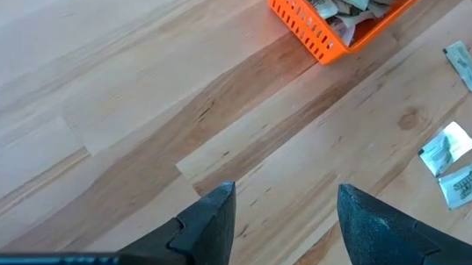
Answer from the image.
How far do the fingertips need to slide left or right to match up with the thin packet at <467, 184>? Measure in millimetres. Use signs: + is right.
209
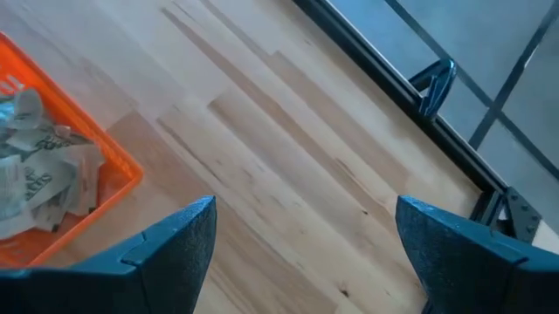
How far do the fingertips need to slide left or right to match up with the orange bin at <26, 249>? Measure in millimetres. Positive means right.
-217
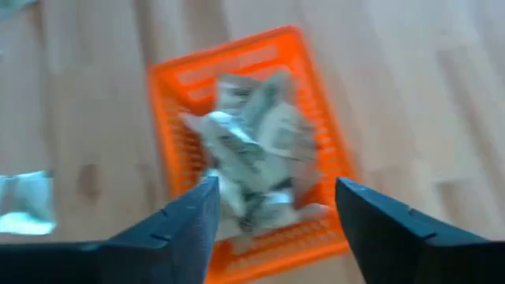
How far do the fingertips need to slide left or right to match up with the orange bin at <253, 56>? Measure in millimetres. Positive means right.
-13
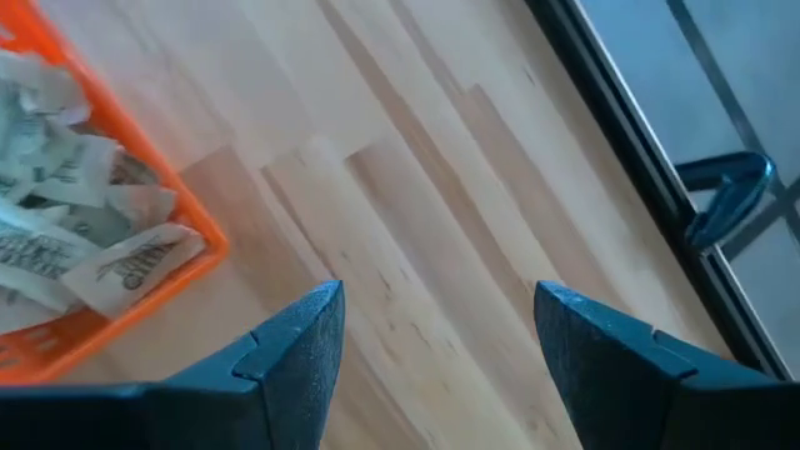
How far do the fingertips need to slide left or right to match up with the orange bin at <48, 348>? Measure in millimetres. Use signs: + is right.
-197
